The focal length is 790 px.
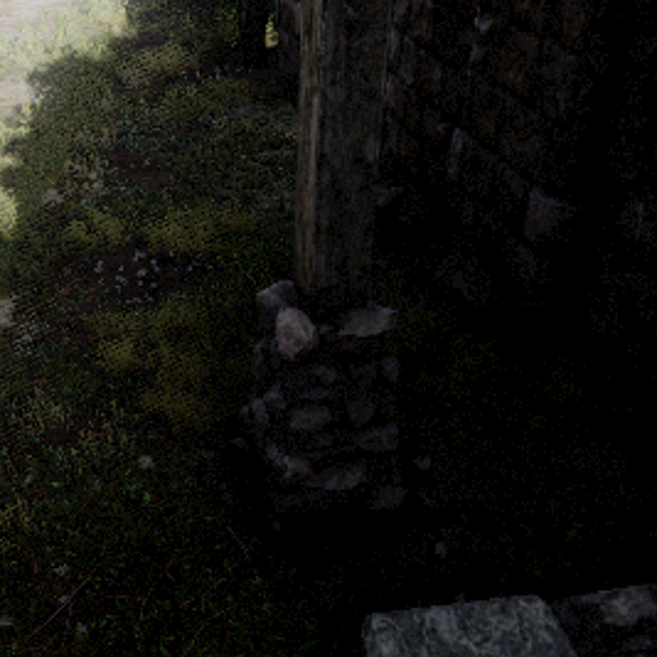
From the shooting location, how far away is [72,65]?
11.3 metres

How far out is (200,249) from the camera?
6576 millimetres

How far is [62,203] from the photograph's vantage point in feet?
25.3

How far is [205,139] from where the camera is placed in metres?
9.39

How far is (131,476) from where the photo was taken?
453 cm

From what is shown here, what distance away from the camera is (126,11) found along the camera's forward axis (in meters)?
15.6

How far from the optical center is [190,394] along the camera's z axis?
4854 mm

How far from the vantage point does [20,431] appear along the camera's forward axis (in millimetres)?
4644
